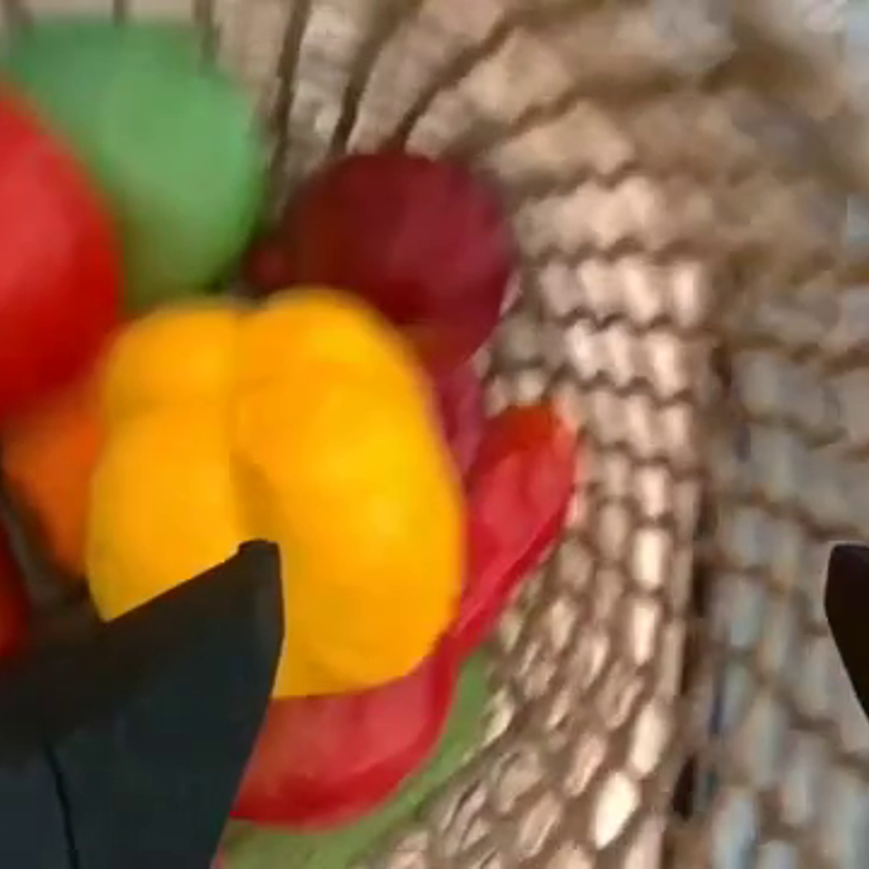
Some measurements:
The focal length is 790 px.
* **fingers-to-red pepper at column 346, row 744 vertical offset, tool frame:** down: 0.072 metres
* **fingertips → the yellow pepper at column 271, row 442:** 0.070 metres
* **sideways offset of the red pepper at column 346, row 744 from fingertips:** left: 0.044 metres
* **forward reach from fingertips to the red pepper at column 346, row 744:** 0.047 metres
